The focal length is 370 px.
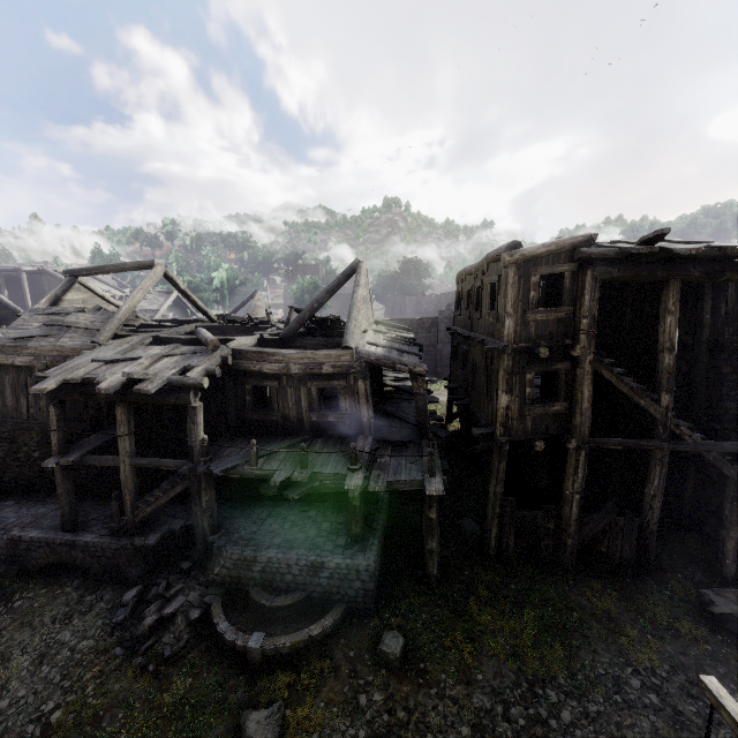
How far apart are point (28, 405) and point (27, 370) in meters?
1.34

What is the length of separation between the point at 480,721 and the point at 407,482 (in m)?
5.29

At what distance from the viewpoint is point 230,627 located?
9.68 meters

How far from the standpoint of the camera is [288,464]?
11.2m

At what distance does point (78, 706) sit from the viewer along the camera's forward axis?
8.54m

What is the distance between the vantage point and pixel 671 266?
10.1m

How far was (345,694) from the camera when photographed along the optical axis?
8648mm

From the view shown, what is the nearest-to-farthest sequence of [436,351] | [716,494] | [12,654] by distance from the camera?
[12,654], [716,494], [436,351]

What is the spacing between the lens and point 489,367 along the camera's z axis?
12.2m

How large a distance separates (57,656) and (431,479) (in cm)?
1090

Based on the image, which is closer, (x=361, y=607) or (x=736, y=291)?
(x=361, y=607)

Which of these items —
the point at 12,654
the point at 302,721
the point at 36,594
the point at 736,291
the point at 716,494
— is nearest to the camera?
the point at 302,721

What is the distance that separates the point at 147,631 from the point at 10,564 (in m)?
6.25

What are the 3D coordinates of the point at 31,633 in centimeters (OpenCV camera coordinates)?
(-935, 733, 1023)

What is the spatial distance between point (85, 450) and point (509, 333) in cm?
1368

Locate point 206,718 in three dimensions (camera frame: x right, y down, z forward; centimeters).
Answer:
(-363, 785, 827)

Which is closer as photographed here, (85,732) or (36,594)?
(85,732)

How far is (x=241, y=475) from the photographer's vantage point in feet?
36.0

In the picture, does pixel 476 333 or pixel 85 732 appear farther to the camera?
pixel 476 333

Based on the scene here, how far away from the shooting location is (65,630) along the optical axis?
33.8 ft

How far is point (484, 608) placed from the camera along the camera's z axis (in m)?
9.88

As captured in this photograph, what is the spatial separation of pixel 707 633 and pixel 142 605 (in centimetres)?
1555

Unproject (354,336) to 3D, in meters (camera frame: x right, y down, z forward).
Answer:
(-0.50, -1.13, 12.73)
